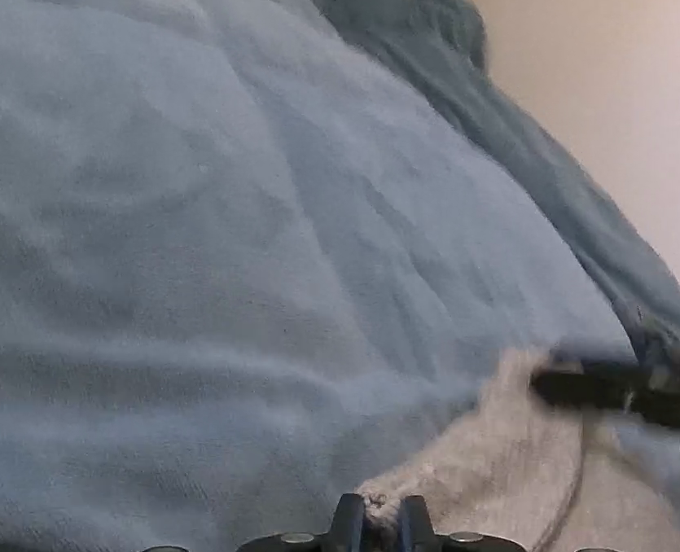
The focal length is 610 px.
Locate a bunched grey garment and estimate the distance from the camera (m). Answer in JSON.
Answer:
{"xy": [515, 453], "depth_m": 0.189}

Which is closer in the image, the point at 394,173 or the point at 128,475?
the point at 128,475

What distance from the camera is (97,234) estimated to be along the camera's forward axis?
199 millimetres

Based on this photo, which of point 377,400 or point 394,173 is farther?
point 394,173

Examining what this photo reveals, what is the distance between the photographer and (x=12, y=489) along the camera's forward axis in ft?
0.395

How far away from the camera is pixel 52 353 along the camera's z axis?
0.521 feet

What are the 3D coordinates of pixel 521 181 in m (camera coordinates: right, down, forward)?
(0.323, -0.176, 1.054)

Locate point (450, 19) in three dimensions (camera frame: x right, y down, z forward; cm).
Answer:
(26.5, -65.5, 142.1)

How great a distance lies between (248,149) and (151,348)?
0.154 metres

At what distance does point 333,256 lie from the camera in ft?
0.918

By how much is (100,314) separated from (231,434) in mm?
55

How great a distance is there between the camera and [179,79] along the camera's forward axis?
1.080 feet

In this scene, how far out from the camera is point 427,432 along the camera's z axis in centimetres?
21.7

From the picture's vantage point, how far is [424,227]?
35.4 cm

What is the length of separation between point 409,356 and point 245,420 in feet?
0.324

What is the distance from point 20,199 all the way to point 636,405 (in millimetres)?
233

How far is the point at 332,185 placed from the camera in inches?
13.12
